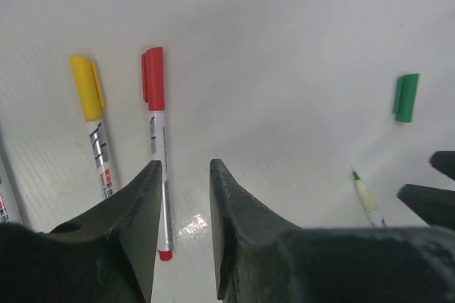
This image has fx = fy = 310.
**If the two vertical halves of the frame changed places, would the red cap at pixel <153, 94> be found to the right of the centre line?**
yes

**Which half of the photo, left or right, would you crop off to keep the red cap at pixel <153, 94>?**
right

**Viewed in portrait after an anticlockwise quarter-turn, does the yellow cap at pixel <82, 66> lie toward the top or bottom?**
bottom

